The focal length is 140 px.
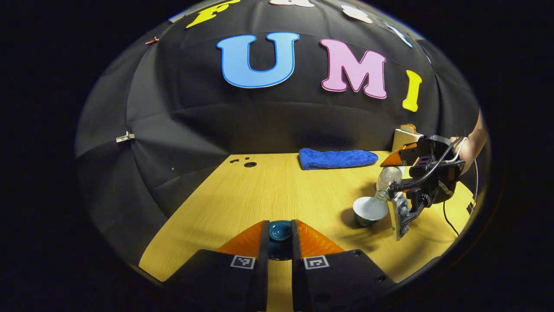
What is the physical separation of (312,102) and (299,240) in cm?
55.5

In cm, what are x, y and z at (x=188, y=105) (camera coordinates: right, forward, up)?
(-40.5, 47.8, 26.6)

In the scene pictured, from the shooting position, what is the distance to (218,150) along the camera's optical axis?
2.133 feet

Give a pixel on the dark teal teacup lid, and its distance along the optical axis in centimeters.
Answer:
[280,230], 12.1 centimeters

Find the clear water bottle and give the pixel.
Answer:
[386, 177]

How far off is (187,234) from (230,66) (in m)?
0.621

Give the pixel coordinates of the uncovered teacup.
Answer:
[369, 210]

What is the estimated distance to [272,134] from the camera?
614 mm

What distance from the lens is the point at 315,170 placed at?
0.521 meters

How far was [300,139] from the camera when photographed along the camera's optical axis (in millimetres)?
628

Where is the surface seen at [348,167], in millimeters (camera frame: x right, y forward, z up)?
(279, 528, -37)

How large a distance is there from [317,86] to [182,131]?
63.0 centimetres

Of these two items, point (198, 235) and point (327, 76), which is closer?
point (198, 235)

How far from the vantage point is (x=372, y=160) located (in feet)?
1.677

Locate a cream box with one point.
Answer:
(404,137)

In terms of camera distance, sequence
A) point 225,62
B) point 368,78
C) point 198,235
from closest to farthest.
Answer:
point 198,235 → point 225,62 → point 368,78

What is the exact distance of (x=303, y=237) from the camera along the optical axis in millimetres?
99

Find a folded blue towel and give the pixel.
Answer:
[333,158]

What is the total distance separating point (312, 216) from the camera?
28.9 cm

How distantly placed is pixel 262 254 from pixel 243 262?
20 millimetres

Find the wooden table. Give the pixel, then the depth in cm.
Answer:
(268, 195), 37.8 cm

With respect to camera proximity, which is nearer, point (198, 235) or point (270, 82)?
point (198, 235)

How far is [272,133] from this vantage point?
60.9cm
